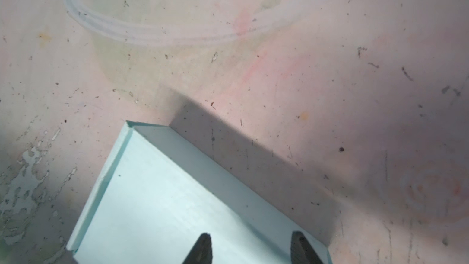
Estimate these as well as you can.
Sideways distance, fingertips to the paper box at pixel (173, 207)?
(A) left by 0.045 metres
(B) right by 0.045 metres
(A) left by 0.045 metres
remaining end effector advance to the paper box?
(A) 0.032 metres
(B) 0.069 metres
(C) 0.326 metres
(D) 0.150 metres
(A) 0.032 metres
